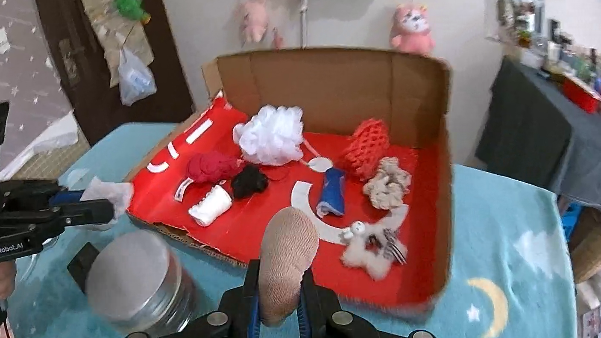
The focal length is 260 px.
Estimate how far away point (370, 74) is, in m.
0.303
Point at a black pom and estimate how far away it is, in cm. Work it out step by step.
Location: (249, 183)
Edges: (231, 186), (264, 174)
Apparent span = √((264 − 231)² + (186 − 174)²) = 35 px
Real span ≈ 4.2 cm
Depth = focal length × real span / apparent span = 260 × 4.2 / 35 = 31.2 cm
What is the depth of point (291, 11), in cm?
103.3
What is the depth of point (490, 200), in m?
0.256
